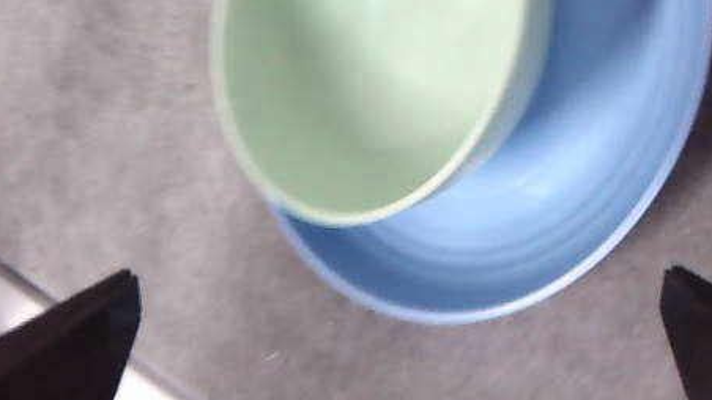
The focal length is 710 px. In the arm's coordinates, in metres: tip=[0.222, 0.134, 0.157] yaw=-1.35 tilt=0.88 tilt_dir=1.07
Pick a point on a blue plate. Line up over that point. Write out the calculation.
Blue plate: at (624, 60)
Going straight down, the gripper lands at: (683, 271)
Gap right in the picture: about -0.013 m
Gap up in the picture: about 0.066 m
Picture right, in the arm's axes = (cos(yaw), sin(yaw)) = (cos(-1.35), sin(-1.35)) = (0.219, -0.976)
Picture up, in the arm's axes = (-sin(yaw), cos(yaw)) = (0.976, 0.219)
Move = gap right * picture right + gap up * picture up = -0.013 * (0.219, -0.976) + 0.066 * (0.976, 0.219) = (0.062, 0.027) m
New position = tip + move = (0.222, 0.134) + (0.062, 0.027) = (0.284, 0.161) m
Distance to move = sqrt(0.062^2 + 0.027^2) = 0.068 m
Lined up before the move (within 0.02 m)? 0.068 >= 0.02, so no
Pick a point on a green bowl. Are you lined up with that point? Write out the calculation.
Green bowl: at (372, 13)
Going straight down, the gripper lands at: (683, 271)
Gap right in the picture: about -0.114 m
Gap up in the picture: about 0.100 m
Picture right, in the arm's axes = (cos(yaw), sin(yaw)) = (cos(-1.35), sin(-1.35)) = (0.219, -0.976)
Picture up, in the arm's axes = (-sin(yaw), cos(yaw)) = (0.976, 0.219)
Move = gap right * picture right + gap up * picture up = -0.114 * (0.219, -0.976) + 0.100 * (0.976, 0.219) = (0.073, 0.133) m
New position = tip + move = (0.222, 0.134) + (0.073, 0.133) = (0.295, 0.267) m
Distance to move = sqrt(0.073^2 + 0.133^2) = 0.152 m
Lined up (within 0.02 m)? 0.152 >= 0.02, so no
